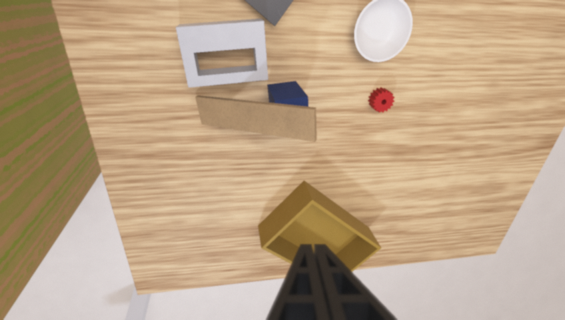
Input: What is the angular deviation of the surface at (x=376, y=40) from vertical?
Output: 90°
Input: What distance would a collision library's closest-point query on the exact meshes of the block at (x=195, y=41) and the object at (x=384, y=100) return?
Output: 7.4 inches
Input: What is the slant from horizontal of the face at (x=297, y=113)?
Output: 37°
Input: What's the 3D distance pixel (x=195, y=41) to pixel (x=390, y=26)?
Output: 11.7 inches
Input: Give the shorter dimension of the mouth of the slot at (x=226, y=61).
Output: 1.3 inches
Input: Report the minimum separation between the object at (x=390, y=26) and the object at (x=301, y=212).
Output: 9.7 inches
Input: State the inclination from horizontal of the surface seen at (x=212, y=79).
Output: 0°
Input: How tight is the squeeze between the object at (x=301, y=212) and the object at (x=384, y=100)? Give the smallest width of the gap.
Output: 7.3 inches
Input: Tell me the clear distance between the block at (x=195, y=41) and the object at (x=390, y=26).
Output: 5.3 inches
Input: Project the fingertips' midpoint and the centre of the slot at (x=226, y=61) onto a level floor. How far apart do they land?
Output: 1.1 inches
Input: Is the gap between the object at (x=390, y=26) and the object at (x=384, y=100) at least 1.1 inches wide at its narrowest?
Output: yes
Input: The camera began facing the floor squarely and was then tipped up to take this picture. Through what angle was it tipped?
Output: 31°
